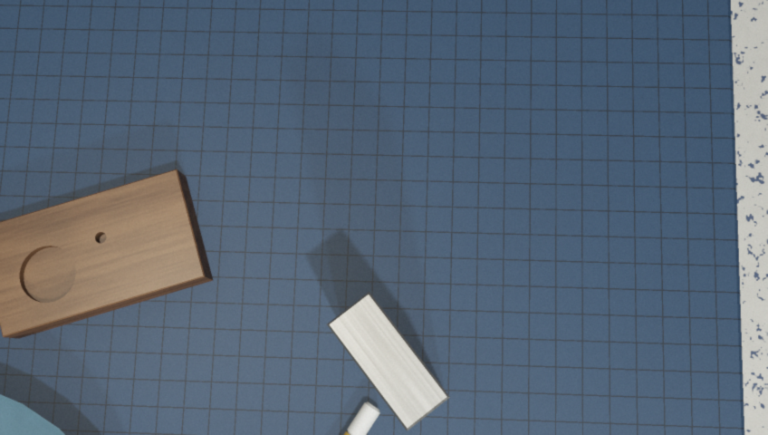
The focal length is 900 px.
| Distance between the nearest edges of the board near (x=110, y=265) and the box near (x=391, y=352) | 0.061 m |
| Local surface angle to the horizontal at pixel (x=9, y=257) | 0 degrees |
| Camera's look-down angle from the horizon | 80 degrees |
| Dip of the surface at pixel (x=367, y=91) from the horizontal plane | 0 degrees |
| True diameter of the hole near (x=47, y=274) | 0.024 m |
